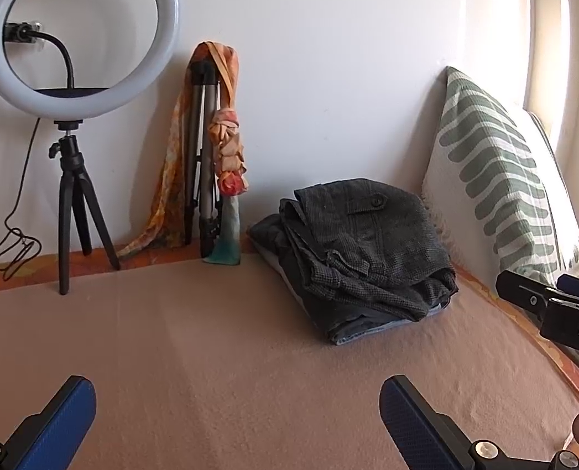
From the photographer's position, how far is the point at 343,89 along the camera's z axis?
599mm

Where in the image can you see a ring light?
[82, 29]

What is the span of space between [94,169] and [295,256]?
327 mm

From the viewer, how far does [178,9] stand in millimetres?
337

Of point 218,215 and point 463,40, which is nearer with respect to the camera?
point 218,215

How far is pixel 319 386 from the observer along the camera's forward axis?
322 millimetres

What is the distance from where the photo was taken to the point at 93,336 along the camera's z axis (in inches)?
12.65

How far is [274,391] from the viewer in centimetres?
30.7

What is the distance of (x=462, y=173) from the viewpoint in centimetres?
68.9

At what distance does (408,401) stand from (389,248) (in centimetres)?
34.7

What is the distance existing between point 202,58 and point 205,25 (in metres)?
0.078

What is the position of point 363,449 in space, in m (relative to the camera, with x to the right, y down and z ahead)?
(0.074, 0.188, 0.256)

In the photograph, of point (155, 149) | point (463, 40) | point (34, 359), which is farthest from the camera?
point (463, 40)

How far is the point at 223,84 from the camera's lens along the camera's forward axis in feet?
1.358

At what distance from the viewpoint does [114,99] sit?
0.347 meters

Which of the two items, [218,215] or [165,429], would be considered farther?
[218,215]

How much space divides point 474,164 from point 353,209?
0.389 metres

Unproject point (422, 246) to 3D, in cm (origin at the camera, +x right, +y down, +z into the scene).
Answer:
(17.3, 1.1, 41.9)
